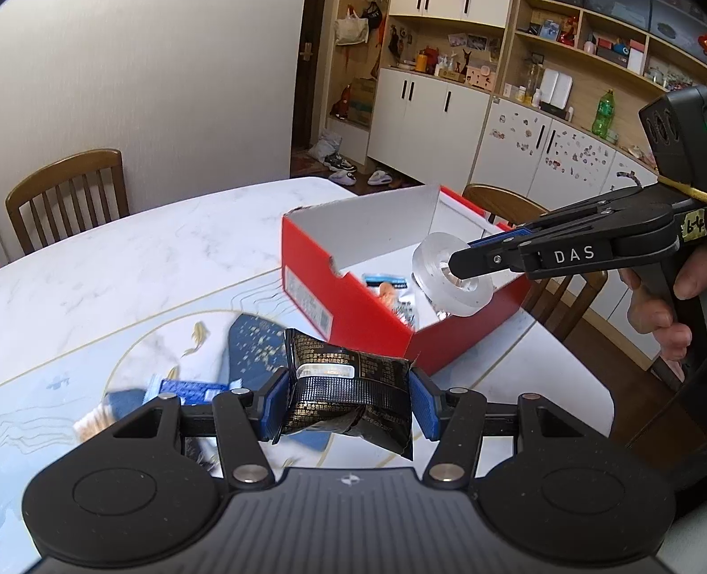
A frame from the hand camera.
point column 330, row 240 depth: 0.43 metres
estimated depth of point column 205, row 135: 1.06 metres
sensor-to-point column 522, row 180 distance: 1.72 metres
